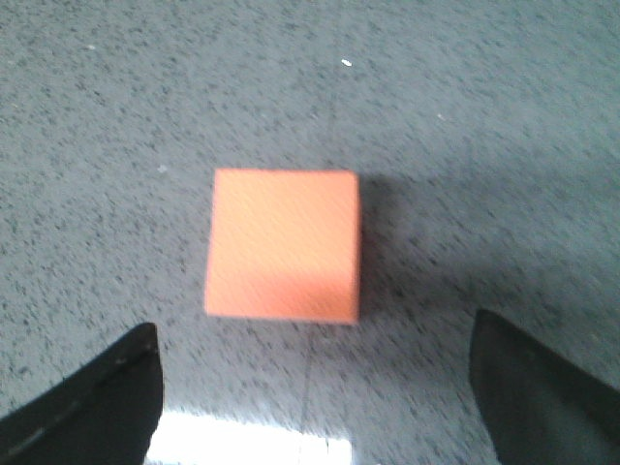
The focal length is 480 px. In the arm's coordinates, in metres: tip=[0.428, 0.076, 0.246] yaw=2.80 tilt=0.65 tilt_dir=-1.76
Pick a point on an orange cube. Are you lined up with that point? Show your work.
Orange cube: pixel (285, 246)
Going straight down, the gripper lands at: (347, 355)
Gap right in the picture ≈ -0.020 m
Gap up in the picture ≈ 0.042 m
Picture right, in the arm's axes = (cos(yaw), sin(yaw)) = (cos(2.80), sin(2.80)) = (-0.942, 0.335)
Picture up, in the arm's axes = (-sin(yaw), cos(yaw)) = (-0.335, -0.942)
Move = gap right × picture right + gap up × picture up = -0.020 × (-0.942, 0.335) + 0.042 × (-0.335, -0.942) = (0.005, -0.046) m
Goal = tip + move = (0.428, 0.076) + (0.005, -0.046) = (0.433, 0.030) m
Length of the move = √(0.005² + (-0.046)²) = 0.046 m
Lined up (within 0.02 m)? 0.046 ≥ 0.02, so no
